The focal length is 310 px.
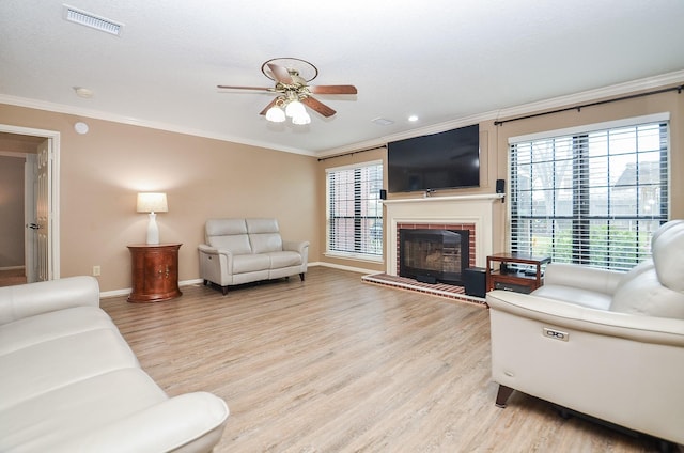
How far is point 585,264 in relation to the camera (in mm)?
3553

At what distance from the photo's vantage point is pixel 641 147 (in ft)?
10.6

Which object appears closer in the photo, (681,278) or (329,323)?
(681,278)

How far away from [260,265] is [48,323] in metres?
2.93

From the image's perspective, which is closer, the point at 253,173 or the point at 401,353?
the point at 401,353

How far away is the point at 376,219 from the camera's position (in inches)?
230

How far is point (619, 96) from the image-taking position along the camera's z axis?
333 cm

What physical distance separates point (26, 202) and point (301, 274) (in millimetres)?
4990

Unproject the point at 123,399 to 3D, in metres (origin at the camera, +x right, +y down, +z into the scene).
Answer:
(-0.73, 0.58, 1.03)

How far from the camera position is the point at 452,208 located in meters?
4.52

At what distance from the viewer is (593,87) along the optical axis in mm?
3371

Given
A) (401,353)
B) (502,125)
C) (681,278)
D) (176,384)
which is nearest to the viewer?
(681,278)

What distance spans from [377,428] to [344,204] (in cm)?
507

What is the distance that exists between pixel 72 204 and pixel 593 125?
644 cm

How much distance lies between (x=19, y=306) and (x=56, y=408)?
4.32 feet

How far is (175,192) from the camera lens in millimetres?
4812

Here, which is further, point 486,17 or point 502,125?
point 502,125

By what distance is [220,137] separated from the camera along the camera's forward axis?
5.23 m

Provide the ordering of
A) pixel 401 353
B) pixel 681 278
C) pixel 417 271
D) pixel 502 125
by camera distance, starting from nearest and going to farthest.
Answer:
1. pixel 681 278
2. pixel 401 353
3. pixel 502 125
4. pixel 417 271

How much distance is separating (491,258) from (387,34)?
264cm

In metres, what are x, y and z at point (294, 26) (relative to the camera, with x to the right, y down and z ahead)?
(-0.35, -1.48, 2.27)

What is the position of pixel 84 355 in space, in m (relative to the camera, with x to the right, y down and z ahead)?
(-1.13, 0.56, 1.34)

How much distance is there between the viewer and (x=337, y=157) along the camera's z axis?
21.0 feet
